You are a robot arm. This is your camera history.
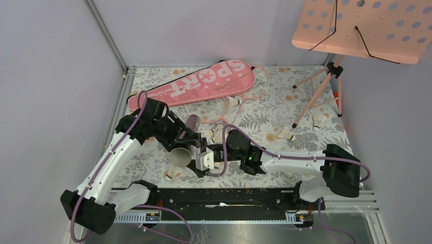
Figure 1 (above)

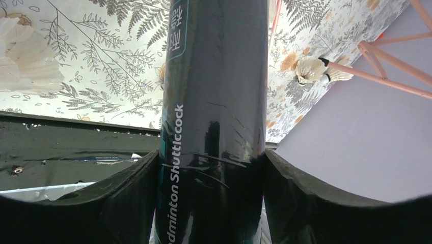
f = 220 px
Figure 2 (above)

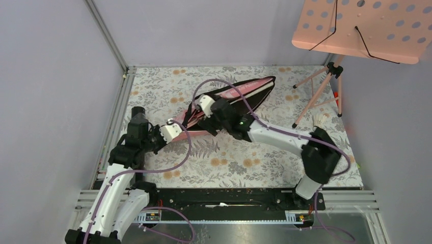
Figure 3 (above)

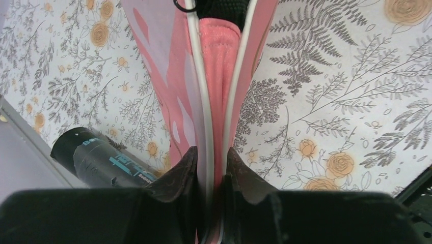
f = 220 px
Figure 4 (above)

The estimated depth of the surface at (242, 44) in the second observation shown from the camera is 11.2 centimeters.
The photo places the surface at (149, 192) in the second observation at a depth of 10.9 centimeters.
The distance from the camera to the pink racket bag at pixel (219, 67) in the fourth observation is 9.3 centimeters.
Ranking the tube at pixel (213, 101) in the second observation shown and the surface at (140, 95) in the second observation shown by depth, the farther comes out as the surface at (140, 95) in the second observation shown.
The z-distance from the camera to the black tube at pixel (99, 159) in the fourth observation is 30.5 centimeters.
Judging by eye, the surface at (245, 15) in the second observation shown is 11.2 centimeters from the camera.
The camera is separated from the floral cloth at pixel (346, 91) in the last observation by 23.9 centimeters.
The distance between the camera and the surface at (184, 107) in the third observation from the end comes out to 11.1 centimeters.
